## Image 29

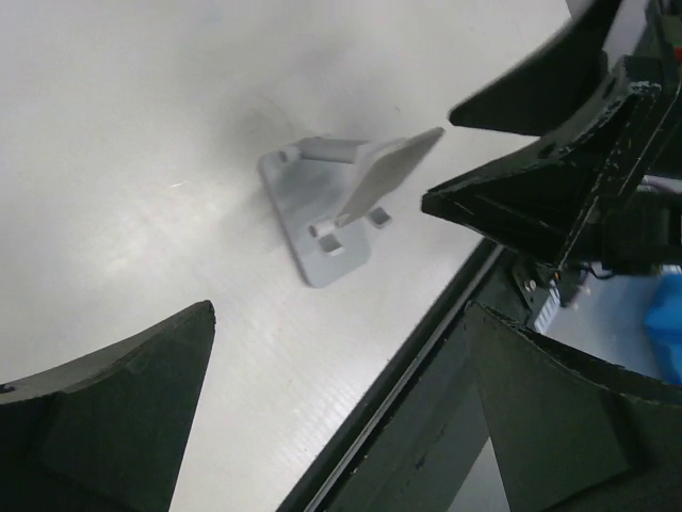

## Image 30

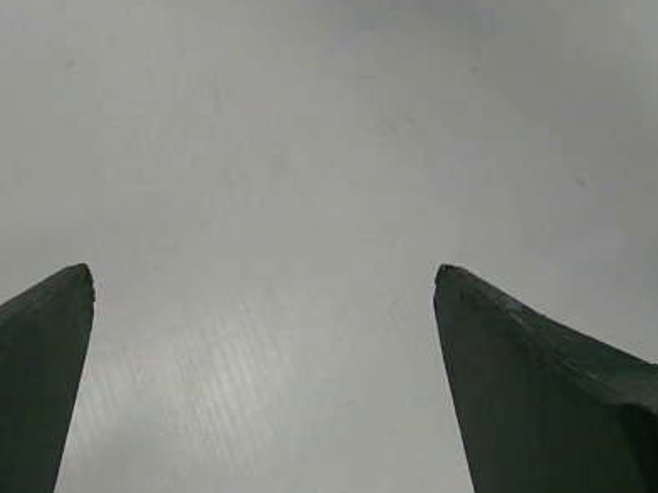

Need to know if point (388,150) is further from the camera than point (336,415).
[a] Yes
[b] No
a
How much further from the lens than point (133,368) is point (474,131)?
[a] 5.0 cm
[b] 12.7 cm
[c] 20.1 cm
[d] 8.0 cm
b
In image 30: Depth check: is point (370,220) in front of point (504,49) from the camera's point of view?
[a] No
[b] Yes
b
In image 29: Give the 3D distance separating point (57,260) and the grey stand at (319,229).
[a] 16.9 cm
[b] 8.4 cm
a
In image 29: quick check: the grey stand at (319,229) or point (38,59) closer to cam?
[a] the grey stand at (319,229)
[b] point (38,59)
b
